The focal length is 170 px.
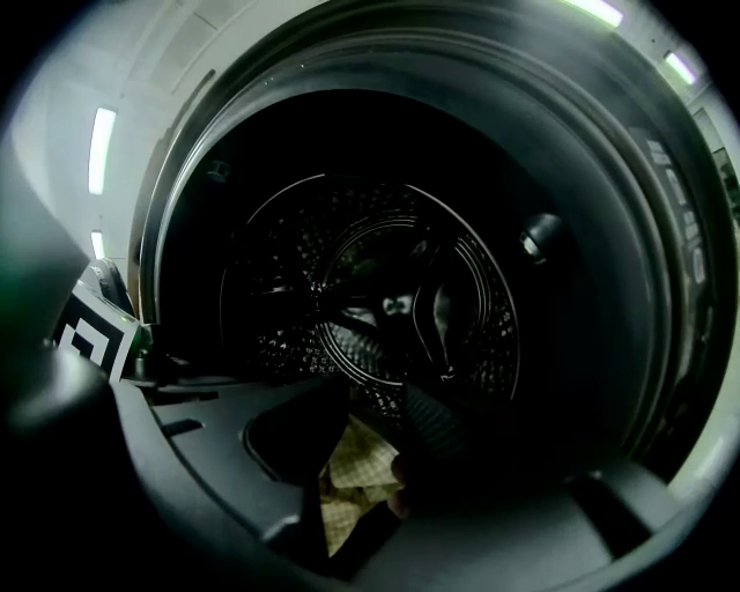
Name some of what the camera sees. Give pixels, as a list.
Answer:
- tan cloth (347, 480)

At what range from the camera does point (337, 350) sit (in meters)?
0.519

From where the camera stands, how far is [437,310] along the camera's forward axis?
1.398 feet
